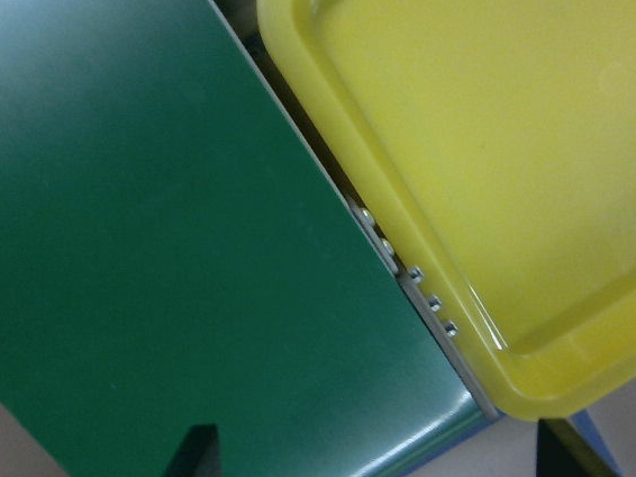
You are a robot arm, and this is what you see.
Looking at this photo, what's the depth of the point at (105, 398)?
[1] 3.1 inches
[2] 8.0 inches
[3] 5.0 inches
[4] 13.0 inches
[2]
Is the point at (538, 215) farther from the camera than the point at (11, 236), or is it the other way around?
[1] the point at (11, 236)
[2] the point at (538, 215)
[2]
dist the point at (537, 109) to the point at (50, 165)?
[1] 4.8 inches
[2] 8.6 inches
[2]
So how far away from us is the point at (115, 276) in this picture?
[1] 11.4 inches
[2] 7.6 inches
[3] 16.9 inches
[2]
